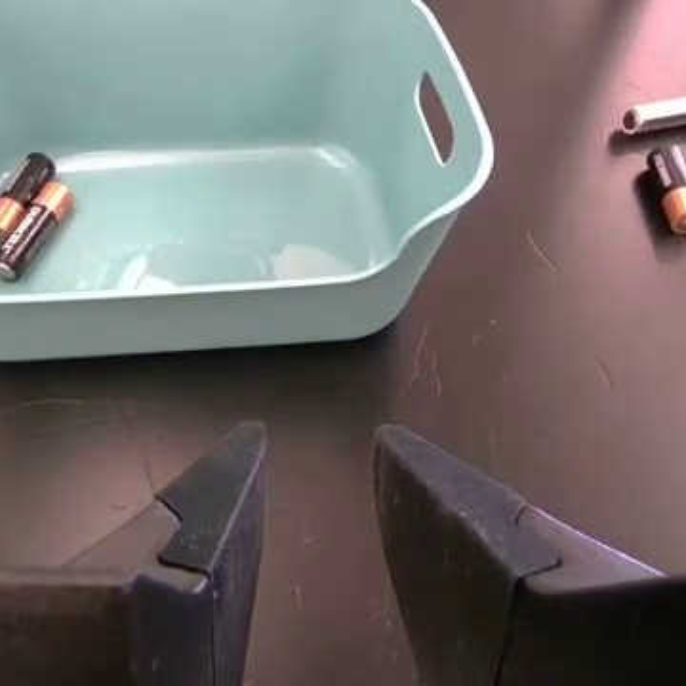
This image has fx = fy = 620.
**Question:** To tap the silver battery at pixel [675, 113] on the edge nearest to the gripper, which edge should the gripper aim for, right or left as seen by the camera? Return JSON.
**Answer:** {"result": "left"}

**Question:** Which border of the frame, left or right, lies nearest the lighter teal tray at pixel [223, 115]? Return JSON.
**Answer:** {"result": "left"}

